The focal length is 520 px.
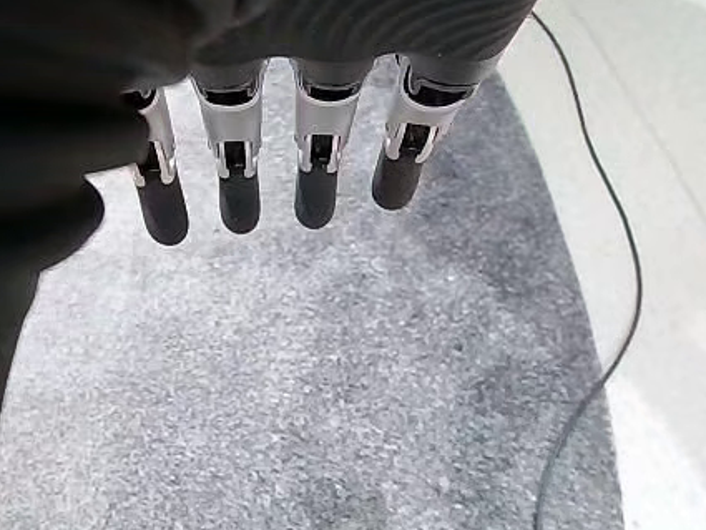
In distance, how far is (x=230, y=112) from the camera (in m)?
0.142

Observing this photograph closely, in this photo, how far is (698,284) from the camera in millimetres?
691

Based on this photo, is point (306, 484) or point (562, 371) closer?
point (306, 484)

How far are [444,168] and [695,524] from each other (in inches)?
19.26

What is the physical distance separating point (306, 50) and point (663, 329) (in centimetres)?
66.6

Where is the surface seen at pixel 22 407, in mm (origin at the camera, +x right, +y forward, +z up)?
(-393, 557, -168)

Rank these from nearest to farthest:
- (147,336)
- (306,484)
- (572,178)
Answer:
(306,484) → (147,336) → (572,178)

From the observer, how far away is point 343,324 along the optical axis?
62.9 centimetres

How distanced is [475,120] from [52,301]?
63.3 centimetres

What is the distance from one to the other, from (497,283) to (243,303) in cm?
30.9

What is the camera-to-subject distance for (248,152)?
0.536ft

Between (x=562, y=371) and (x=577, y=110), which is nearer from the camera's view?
(x=562, y=371)

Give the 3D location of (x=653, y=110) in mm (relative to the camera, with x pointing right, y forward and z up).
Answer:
(407, 833, 206)

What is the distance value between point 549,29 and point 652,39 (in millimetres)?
147

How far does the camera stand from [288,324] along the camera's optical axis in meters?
0.626

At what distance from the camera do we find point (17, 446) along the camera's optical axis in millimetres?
534

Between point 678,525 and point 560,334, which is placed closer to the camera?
point 678,525

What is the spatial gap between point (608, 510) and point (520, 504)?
8.4 centimetres

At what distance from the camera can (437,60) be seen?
0.135 meters

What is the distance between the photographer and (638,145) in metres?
0.798

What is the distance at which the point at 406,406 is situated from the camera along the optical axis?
22.87 inches

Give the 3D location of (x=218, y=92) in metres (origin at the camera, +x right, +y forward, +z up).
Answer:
(-0.034, 0.133, 0.043)

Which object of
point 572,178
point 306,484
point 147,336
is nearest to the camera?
point 306,484
